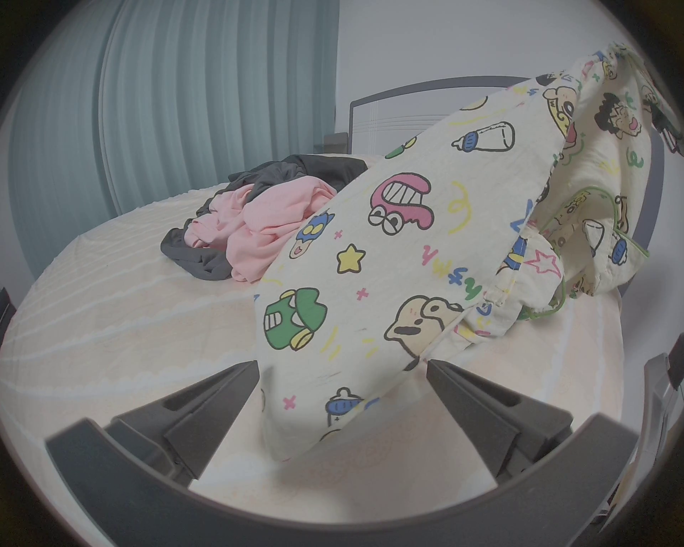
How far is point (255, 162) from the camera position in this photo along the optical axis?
1142mm

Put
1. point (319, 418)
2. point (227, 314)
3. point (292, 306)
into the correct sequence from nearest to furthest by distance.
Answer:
point (319, 418)
point (292, 306)
point (227, 314)

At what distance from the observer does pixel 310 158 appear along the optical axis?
0.347 m

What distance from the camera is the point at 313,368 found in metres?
0.100

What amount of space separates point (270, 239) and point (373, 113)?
1.067m

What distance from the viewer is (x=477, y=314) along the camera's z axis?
10.3 centimetres

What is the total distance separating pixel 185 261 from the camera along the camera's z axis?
8.56 inches

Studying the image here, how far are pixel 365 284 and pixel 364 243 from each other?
0.029 m

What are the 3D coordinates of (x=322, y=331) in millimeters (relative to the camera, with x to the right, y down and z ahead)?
(-12, 36, 112)

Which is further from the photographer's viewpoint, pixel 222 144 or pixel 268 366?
pixel 222 144

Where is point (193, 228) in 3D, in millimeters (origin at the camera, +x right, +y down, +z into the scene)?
(-237, -72, 244)

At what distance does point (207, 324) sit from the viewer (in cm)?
14.7

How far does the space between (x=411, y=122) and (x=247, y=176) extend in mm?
780

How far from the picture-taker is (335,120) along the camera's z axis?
122.3 centimetres

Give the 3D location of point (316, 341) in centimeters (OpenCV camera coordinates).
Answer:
(-1.5, 4.2, 10.9)

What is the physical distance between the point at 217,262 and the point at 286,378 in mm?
177

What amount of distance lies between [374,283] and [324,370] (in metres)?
0.059

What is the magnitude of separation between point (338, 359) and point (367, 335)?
0.070 feet

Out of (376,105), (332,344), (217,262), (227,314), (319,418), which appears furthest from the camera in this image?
(376,105)

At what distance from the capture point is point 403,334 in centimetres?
9.2

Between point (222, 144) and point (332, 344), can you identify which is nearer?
point (332, 344)

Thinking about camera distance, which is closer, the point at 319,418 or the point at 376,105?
the point at 319,418

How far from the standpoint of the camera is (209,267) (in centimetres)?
20.1
